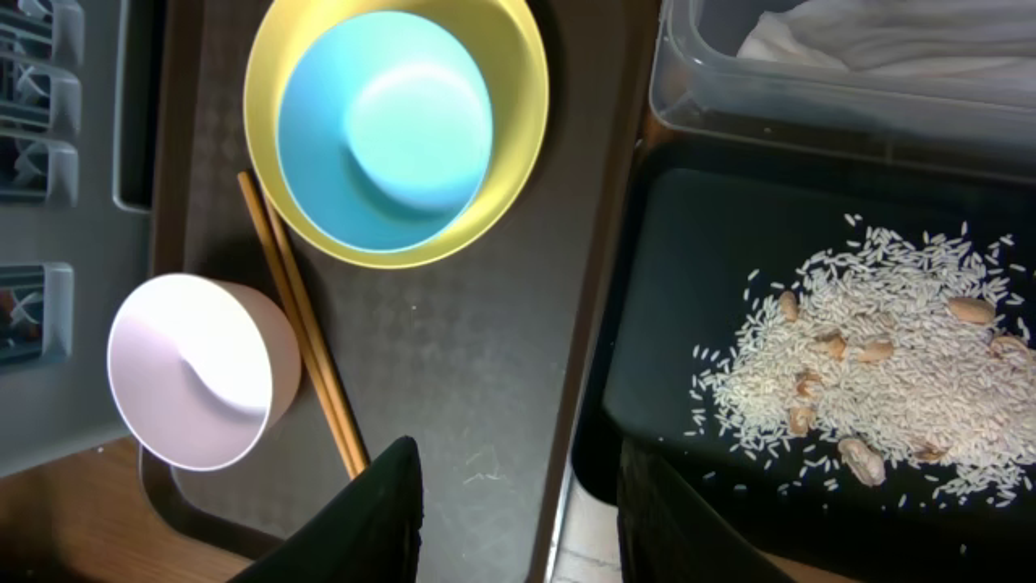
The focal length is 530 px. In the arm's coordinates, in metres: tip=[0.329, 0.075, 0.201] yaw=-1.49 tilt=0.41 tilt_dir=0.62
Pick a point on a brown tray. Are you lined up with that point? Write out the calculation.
Brown tray: pixel (470, 373)
Spot straight below the gripper: (596, 324)
Error right in the image ≈ -0.075 m
Error up in the image ≈ -0.033 m
Image right, in the arm's axes = (cos(yaw), sin(yaw)) = (cos(-1.49), sin(-1.49)) = (0.081, -0.997)
Image up, in the arm's axes = (-sin(yaw), cos(yaw)) = (0.997, 0.081)
Move = error right * image right + error up * image up = -0.075 * (0.081, -0.997) + (-0.033) * (0.997, 0.081) = (-0.039, 0.072) m
New position = tip + move = (0.329, 0.075) + (-0.039, 0.072) = (0.290, 0.147) m
Length of the move = sqrt((-0.039)^2 + 0.072^2) = 0.082 m
Lined up (within 0.02 m)? 0.082 >= 0.02, so no
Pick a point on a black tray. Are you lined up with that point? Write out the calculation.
Black tray: pixel (713, 243)
Spot straight below the gripper: (596, 324)
Error right in the image ≈ 0.061 m
Error up in the image ≈ 0.045 m
Image right, in the arm's axes = (cos(yaw), sin(yaw)) = (cos(-1.49), sin(-1.49)) = (0.081, -0.997)
Image up, in the arm's axes = (-sin(yaw), cos(yaw)) = (0.997, 0.081)
Move = error right * image right + error up * image up = 0.061 * (0.081, -0.997) + 0.045 * (0.997, 0.081) = (0.050, -0.057) m
New position = tip + move = (0.329, 0.075) + (0.050, -0.057) = (0.379, 0.018) m
Length of the move = sqrt(0.050^2 + (-0.057)^2) = 0.076 m
Lined up (within 0.02 m)? 0.076 >= 0.02, so no
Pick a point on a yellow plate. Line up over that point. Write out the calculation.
Yellow plate: pixel (510, 81)
Spot straight below the gripper: (596, 324)
Error right in the image ≈ -0.048 m
Error up in the image ≈ 0.133 m
Image right, in the arm's axes = (cos(yaw), sin(yaw)) = (cos(-1.49), sin(-1.49)) = (0.081, -0.997)
Image up, in the arm's axes = (-sin(yaw), cos(yaw)) = (0.997, 0.081)
Move = error right * image right + error up * image up = -0.048 * (0.081, -0.997) + 0.133 * (0.997, 0.081) = (0.129, 0.059) m
New position = tip + move = (0.329, 0.075) + (0.129, 0.059) = (0.458, 0.134) m
Length of the move = sqrt(0.129^2 + 0.059^2) = 0.142 m
Already lined up (within 0.02 m)? 0.142 >= 0.02, so no
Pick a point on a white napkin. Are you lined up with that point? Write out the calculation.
White napkin: pixel (874, 33)
Spot straight below the gripper: (596, 324)
Error right in the image ≈ 0.124 m
Error up in the image ≈ 0.139 m
Image right, in the arm's axes = (cos(yaw), sin(yaw)) = (cos(-1.49), sin(-1.49)) = (0.081, -0.997)
Image up, in the arm's axes = (-sin(yaw), cos(yaw)) = (0.997, 0.081)
Move = error right * image right + error up * image up = 0.124 * (0.081, -0.997) + 0.139 * (0.997, 0.081) = (0.149, -0.112) m
New position = tip + move = (0.329, 0.075) + (0.149, -0.112) = (0.478, -0.037) m
Length of the move = sqrt(0.149^2 + (-0.112)^2) = 0.186 m
Lined up (within 0.02 m)? 0.186 >= 0.02, so no
